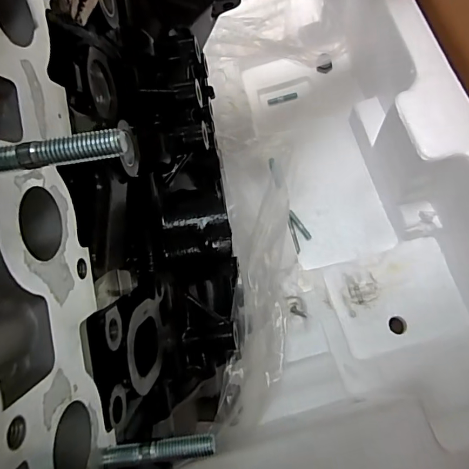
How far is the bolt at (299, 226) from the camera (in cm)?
53.7
